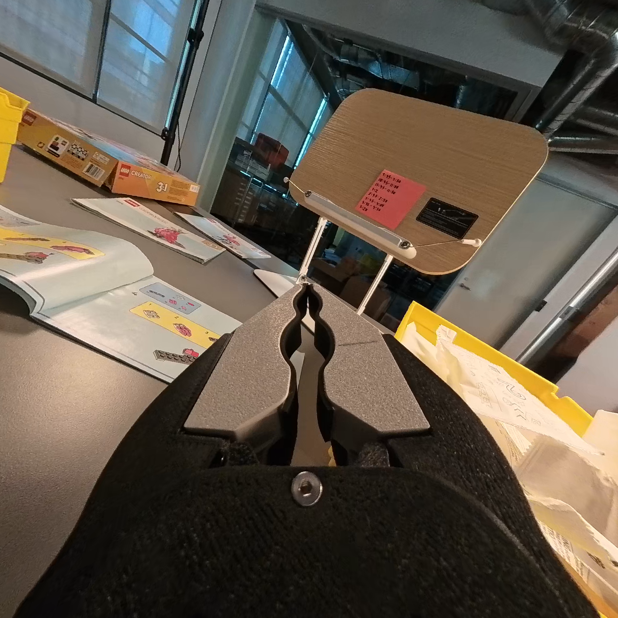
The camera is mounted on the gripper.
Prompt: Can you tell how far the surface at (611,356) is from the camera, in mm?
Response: roughly 3283 millimeters

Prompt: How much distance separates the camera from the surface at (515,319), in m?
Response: roughly 3.395 meters

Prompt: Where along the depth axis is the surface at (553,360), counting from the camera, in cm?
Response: roughly 216.6 centimeters

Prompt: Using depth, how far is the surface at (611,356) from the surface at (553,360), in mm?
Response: roughly 2115 millimeters

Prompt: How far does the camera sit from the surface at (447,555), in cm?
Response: roughly 4.2 centimeters

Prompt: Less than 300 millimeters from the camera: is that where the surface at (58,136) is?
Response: nope

